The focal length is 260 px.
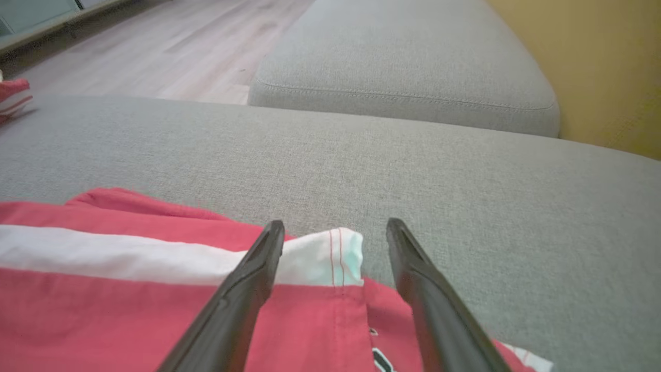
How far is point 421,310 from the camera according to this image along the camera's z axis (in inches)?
2.81

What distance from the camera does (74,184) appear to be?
21.6 cm

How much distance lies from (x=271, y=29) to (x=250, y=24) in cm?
20.2

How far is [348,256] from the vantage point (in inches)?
4.98

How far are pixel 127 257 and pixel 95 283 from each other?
0.82 inches

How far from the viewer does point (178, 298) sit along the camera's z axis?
0.405 ft

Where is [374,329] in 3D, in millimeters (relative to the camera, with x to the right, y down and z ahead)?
(22, 63, 129)

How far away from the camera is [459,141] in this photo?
26.8 centimetres

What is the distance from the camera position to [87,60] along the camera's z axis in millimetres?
1389

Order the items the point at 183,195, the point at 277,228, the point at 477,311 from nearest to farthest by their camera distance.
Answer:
the point at 277,228 → the point at 477,311 → the point at 183,195

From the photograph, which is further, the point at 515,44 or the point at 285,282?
the point at 515,44

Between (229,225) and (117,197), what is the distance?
8.2 cm

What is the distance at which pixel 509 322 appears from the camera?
144 mm

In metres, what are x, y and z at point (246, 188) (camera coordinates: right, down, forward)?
(-0.069, -0.015, 0.208)

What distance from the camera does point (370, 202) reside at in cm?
19.8

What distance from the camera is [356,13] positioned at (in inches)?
22.17

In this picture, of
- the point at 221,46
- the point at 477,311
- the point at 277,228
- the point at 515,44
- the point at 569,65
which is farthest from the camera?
the point at 221,46

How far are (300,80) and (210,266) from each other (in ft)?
1.280

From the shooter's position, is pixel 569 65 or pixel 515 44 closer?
pixel 569 65

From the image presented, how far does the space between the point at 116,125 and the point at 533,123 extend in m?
0.580

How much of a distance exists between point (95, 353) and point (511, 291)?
222 mm

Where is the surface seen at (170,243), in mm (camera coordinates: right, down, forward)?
(-84, 19, 132)

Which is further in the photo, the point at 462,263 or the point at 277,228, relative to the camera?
the point at 462,263
